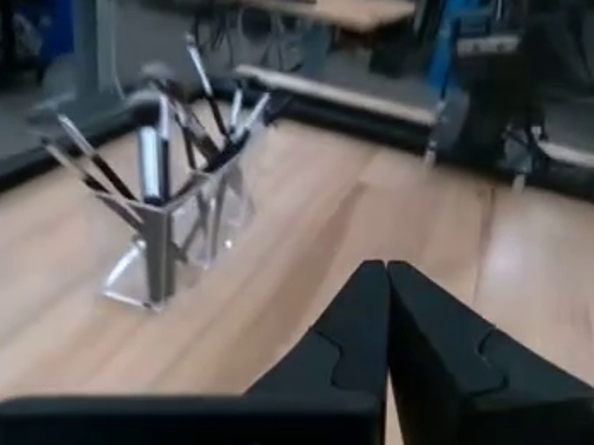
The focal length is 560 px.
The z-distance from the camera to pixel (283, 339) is 366 mm.
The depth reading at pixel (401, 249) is 478 mm.
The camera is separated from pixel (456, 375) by 63 mm.
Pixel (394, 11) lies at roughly 2040 mm from the camera.
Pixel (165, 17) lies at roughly 4282 mm from the camera.
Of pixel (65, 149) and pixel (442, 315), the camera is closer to pixel (442, 315).
